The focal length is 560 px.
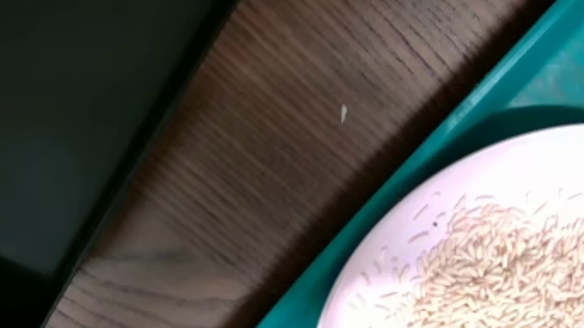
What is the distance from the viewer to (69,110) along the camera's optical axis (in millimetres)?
191

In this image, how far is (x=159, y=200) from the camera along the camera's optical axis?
0.201m

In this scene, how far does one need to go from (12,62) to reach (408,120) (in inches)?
5.14

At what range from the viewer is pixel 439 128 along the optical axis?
17.8cm

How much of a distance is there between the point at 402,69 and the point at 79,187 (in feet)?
0.385

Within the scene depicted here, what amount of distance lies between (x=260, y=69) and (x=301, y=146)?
0.029 meters

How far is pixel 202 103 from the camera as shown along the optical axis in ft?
0.629

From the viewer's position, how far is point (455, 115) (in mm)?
176

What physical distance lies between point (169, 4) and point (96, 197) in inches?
2.78

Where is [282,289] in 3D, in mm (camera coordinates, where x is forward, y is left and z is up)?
(208, 3, -47)

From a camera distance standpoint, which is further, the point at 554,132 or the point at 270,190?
the point at 270,190

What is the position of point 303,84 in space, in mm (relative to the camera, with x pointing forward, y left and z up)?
(189, -4, 27)

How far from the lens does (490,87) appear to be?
17.4cm

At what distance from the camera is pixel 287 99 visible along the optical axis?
19.1cm

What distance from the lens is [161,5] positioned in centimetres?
18.2

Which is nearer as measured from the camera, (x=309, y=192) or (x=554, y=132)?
(x=554, y=132)

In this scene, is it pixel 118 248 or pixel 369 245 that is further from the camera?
pixel 118 248

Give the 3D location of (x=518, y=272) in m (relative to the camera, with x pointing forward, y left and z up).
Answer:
(0.191, -0.081, -0.039)

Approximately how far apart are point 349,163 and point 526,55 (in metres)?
0.069

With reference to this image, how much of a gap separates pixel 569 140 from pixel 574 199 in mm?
23

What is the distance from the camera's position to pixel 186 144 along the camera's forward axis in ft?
0.642
